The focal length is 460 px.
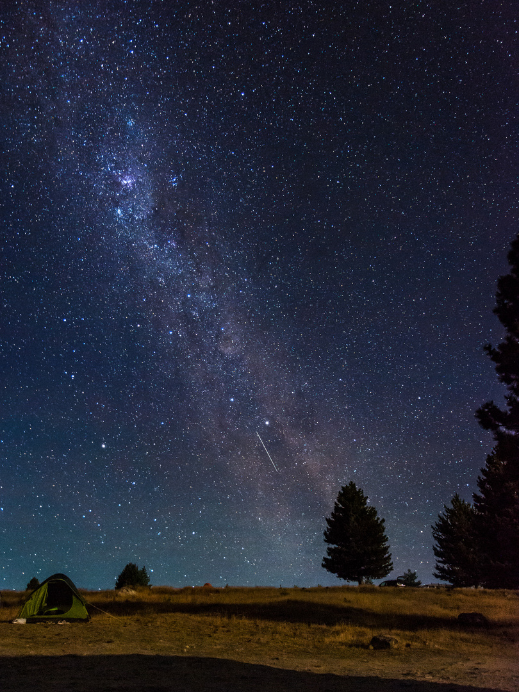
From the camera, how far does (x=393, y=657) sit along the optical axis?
1073 cm

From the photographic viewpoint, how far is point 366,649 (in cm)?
1191

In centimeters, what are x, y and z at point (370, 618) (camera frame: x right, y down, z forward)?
(462, 1132, 1906)

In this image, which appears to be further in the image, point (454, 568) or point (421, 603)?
point (454, 568)

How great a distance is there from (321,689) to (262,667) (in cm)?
214

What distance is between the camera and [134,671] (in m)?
8.29

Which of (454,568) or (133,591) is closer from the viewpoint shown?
(133,591)

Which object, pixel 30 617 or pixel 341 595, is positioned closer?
pixel 30 617

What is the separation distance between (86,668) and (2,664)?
1581mm

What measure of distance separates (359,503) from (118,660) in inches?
1289

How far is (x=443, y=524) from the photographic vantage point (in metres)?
41.7

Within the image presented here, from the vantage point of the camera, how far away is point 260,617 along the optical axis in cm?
1808

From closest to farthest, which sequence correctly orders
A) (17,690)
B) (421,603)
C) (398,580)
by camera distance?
1. (17,690)
2. (421,603)
3. (398,580)

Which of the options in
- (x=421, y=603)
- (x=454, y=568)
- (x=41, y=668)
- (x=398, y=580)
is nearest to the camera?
(x=41, y=668)

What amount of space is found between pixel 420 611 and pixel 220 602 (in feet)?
32.0

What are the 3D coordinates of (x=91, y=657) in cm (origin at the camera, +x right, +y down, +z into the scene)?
(-347, 644, 950)

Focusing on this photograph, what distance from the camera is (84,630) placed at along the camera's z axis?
13797 mm

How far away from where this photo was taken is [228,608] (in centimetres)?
2112

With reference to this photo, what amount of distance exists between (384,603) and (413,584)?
4302 centimetres

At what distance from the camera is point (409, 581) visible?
68.6 metres

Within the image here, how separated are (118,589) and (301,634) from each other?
18.8m

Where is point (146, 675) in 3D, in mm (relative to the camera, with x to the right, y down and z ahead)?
(-1964, 5715, 7973)

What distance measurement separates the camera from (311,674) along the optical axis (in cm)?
855
